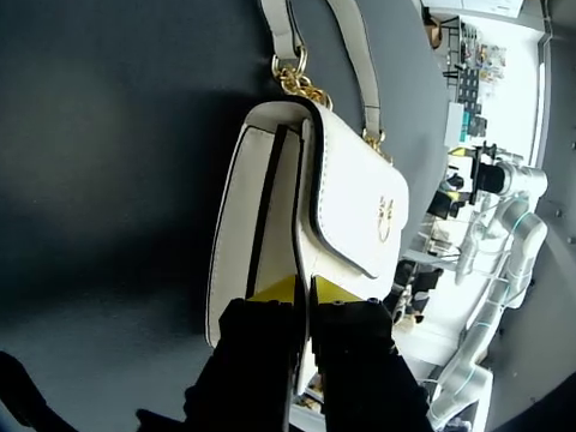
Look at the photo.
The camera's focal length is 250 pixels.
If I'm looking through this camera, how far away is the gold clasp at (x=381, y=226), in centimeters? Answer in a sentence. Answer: Relative to the camera, the gold clasp at (x=381, y=226) sits at a depth of 15.6 cm.
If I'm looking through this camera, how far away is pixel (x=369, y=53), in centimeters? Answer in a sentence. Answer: Relative to the camera, pixel (x=369, y=53) sits at a depth of 18.1 cm.
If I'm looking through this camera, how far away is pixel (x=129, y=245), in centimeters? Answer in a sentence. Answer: Relative to the camera, pixel (x=129, y=245) sits at a depth of 9.7 cm.
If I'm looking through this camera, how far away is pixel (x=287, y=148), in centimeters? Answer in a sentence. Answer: Relative to the camera, pixel (x=287, y=148) sits at a depth of 11.1 cm.
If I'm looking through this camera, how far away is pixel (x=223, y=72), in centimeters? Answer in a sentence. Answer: Relative to the camera, pixel (x=223, y=72) sits at a depth of 10.7 cm.
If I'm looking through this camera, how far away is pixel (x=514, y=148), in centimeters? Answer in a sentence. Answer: Relative to the camera, pixel (x=514, y=148) sits at a depth of 350.4 cm.
